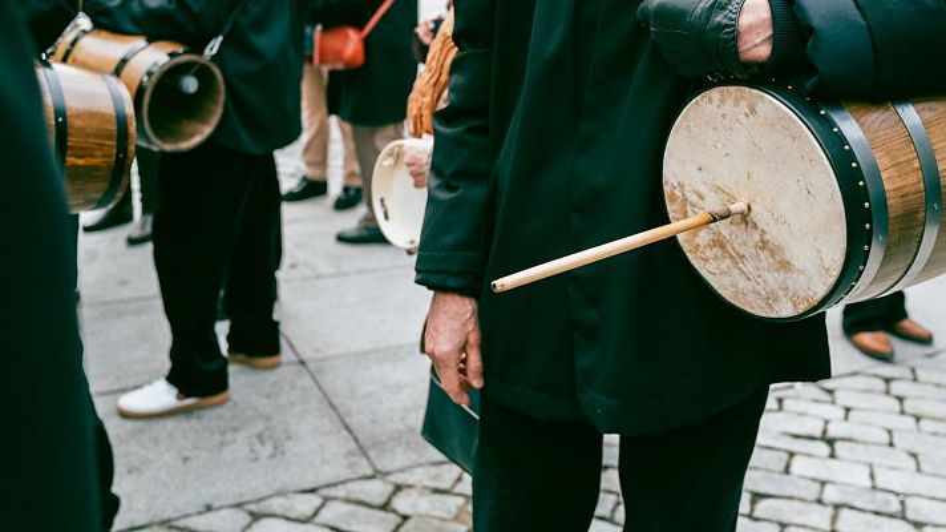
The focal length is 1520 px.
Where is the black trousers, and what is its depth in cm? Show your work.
Pixel: (215, 252)
Endpoints: (213, 393), (218, 145)
Apparent size = sqrt((218 - 213)^2 + (393 - 145)^2) = 248 px
Real size ≈ 55.9 cm
Depth = focal length * real size / apparent size = 1520 * 55.9 / 248 = 342.6 cm
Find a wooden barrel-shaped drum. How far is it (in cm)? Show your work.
Pixel: (153, 83)
Endpoints: (69, 28), (215, 124)
Apparent size = sqrt((215 - 69)^2 + (124 - 28)^2) = 175 px
Real size ≈ 37.2 cm
Depth = focal length * real size / apparent size = 1520 * 37.2 / 175 = 323.1 cm
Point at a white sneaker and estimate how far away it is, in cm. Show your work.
Pixel: (162, 400)
Endpoints: (118, 403), (229, 398)
Apparent size = sqrt((229 - 118)^2 + (403 - 398)^2) = 111 px
Real size ≈ 25.6 cm
Depth = focal length * real size / apparent size = 1520 * 25.6 / 111 = 350.6 cm
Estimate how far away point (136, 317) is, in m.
4.146
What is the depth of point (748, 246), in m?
2.060
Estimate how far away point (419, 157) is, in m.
2.656
